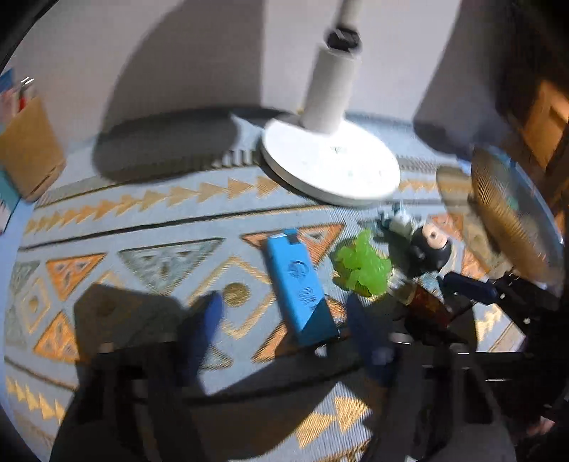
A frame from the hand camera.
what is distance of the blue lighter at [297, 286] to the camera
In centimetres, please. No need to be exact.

13

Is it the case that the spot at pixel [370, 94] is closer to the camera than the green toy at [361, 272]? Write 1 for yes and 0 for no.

0

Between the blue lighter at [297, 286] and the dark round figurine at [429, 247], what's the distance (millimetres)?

105

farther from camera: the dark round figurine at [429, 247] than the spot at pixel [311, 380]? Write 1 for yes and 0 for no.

1

